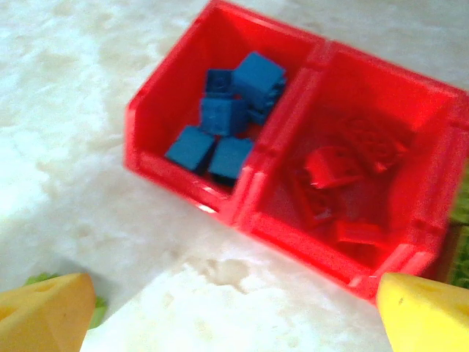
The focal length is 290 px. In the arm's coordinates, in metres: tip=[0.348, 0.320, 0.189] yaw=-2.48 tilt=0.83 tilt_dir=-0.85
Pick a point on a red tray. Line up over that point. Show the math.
Red tray: at (176, 183)
Going straight down, the gripper lands at: (249, 290)
Gap right in the image ~ -0.062 m
Gap up in the image ~ 0.090 m
Image right, in the arm's axes = (cos(yaw), sin(yaw)) = (cos(-2.48), sin(-2.48)) = (-0.789, -0.614)
Image up, in the arm's axes = (-sin(yaw), cos(yaw)) = (0.614, -0.789)
Move = gap right * image right + gap up * image up = -0.062 * (-0.789, -0.614) + 0.090 * (0.614, -0.789) = (0.104, -0.033) m
New position = tip + move = (0.348, 0.320) + (0.104, -0.033) = (0.452, 0.287) m
Distance to move = sqrt(0.104**2 + (-0.033)**2) = 0.109 m
Lined up to begin with (within 0.02 m)? 0.109 >= 0.02, so no
